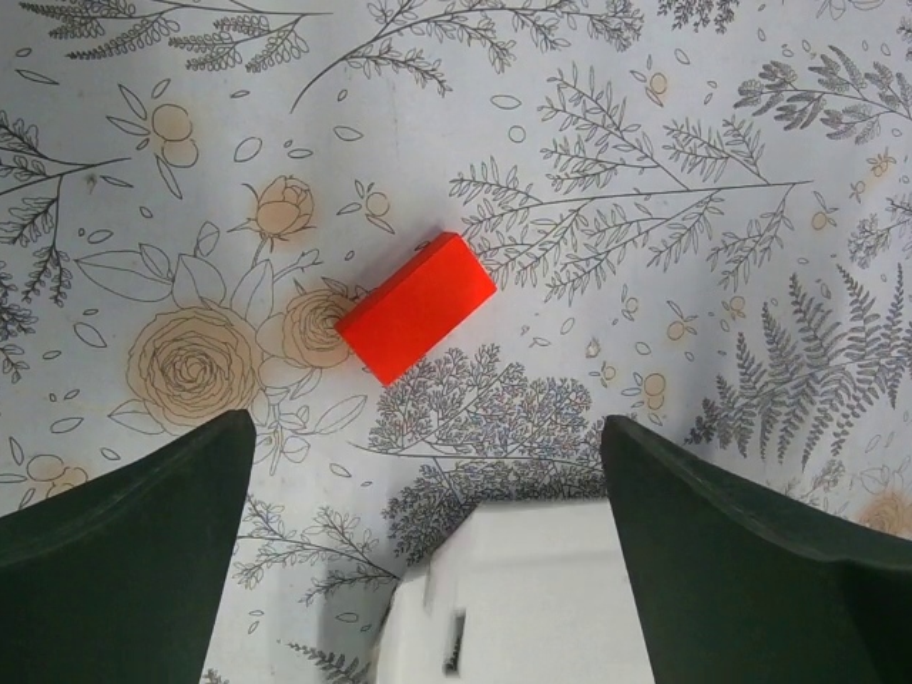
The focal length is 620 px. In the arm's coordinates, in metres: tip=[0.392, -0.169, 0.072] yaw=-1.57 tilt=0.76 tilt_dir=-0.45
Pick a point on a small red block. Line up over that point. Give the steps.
Small red block: at (392, 328)
Spot straight below the gripper: (368, 375)
Offset right in the picture ≈ 0.008 m
Offset up in the picture ≈ 0.015 m
Picture right, in the arm's axes = (cos(yaw), sin(yaw)) = (cos(-1.57), sin(-1.57)) = (0.001, -1.000)
Picture up, in the arm's axes = (-sin(yaw), cos(yaw)) = (1.000, 0.001)
Move = offset right · picture right + offset up · picture up = 0.008 · (0.001, -1.000) + 0.015 · (1.000, 0.001) = (0.015, -0.008) m
Goal = tip + move = (0.392, -0.169) + (0.015, -0.008) = (0.407, -0.177) m
Length of the move = √(0.015² + (-0.008)²) = 0.017 m
Lined up before moving (within 0.02 m)? 0.017 < 0.02, so yes
